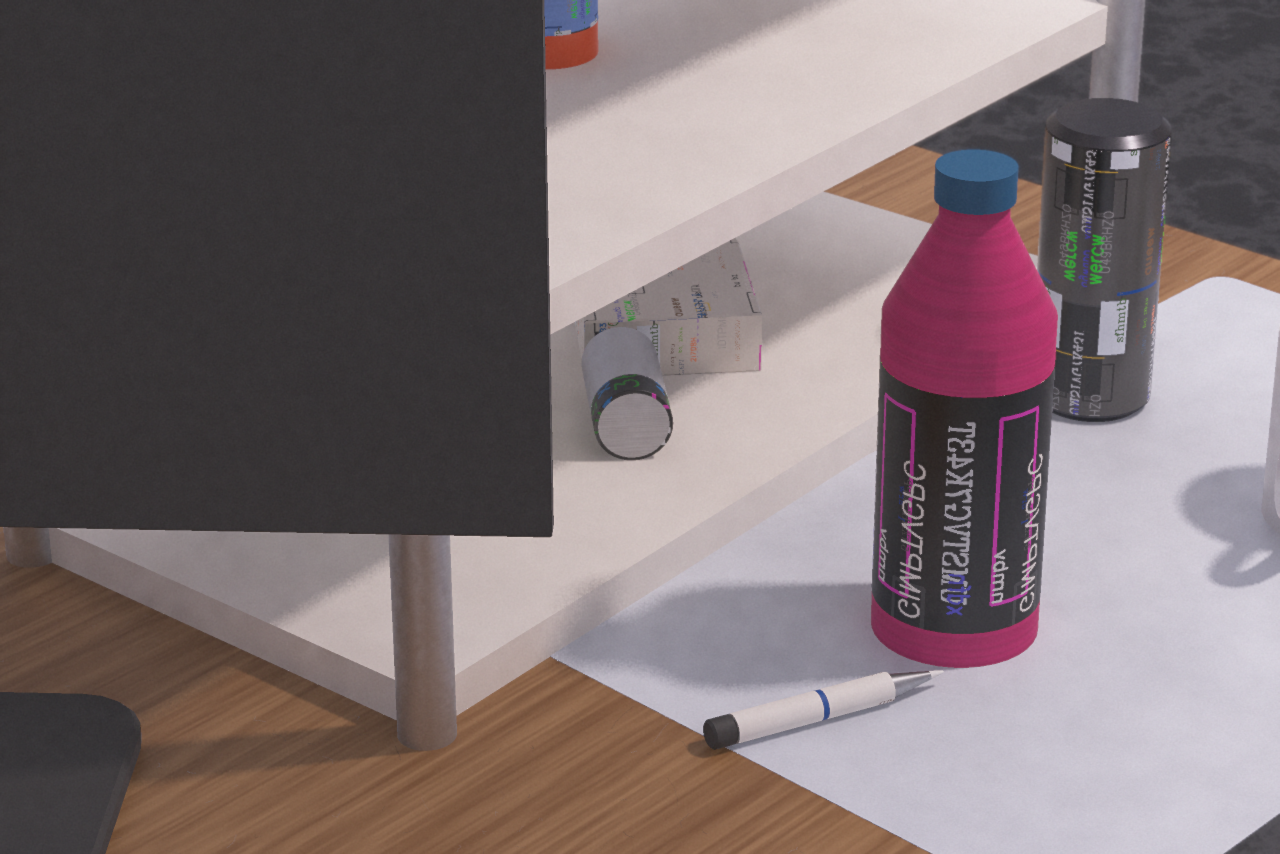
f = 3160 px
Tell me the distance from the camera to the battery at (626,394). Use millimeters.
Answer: The battery at (626,394) sits about 1302 millimetres away.
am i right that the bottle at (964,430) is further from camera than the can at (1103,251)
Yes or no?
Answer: No.
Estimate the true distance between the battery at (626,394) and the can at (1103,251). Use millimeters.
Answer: approx 215 millimetres
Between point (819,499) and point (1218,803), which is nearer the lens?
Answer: The closer one is point (1218,803).
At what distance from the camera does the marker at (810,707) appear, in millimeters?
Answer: About 1162 millimetres.
